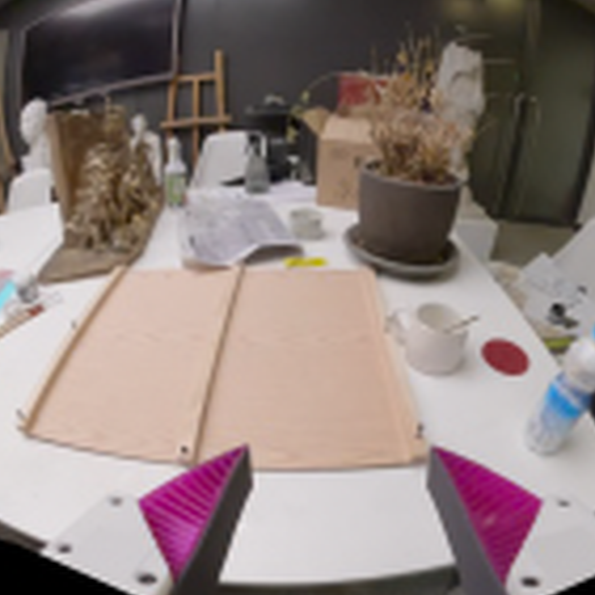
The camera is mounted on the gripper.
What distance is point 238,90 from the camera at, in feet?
The camera sees point 238,90 at a depth of 7.7ft.

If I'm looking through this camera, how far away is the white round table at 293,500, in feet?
The distance between the lens and the white round table at 293,500 is 1.2ft.

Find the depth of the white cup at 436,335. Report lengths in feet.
From the viewpoint of this photo, the white cup at 436,335 is 1.6ft away.

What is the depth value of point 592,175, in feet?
From the lens, point 592,175 is about 9.7ft away.

